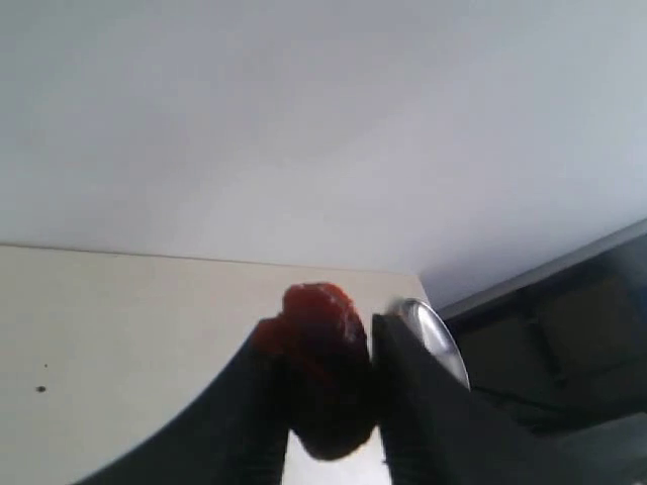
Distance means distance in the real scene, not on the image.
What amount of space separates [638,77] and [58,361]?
0.597 metres

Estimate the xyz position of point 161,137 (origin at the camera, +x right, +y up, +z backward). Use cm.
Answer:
(-10.7, 5.4, -33.1)

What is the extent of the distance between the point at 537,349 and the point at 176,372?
3402 millimetres

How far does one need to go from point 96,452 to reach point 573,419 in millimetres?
2299

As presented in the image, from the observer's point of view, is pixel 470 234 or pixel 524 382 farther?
pixel 524 382

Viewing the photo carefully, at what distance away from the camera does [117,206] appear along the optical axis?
38.8cm

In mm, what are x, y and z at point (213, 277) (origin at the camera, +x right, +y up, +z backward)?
(-117, -63, -539)

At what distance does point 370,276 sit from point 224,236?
36.7 centimetres

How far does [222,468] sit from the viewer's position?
62 mm

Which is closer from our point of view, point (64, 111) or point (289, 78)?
point (64, 111)

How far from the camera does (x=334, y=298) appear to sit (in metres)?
0.111

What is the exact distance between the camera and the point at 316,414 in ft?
0.341

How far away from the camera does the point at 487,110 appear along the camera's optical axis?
462mm

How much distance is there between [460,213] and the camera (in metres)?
0.721

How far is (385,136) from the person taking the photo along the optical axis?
43.9 centimetres

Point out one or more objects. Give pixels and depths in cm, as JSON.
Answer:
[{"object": "date", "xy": [327, 384], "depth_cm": 10.4}]

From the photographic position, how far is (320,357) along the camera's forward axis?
0.344ft

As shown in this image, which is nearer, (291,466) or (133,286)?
(133,286)
